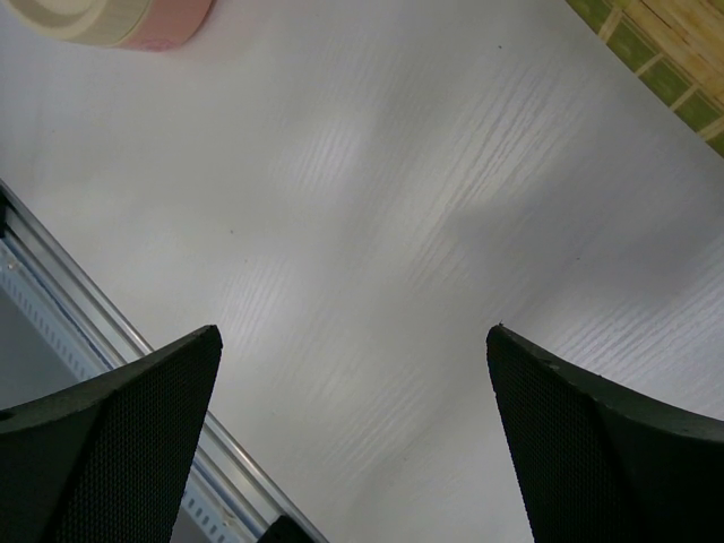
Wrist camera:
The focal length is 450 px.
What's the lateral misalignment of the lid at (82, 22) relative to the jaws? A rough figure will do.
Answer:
14 cm to the left
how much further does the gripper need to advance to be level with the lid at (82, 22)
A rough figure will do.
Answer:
16 cm
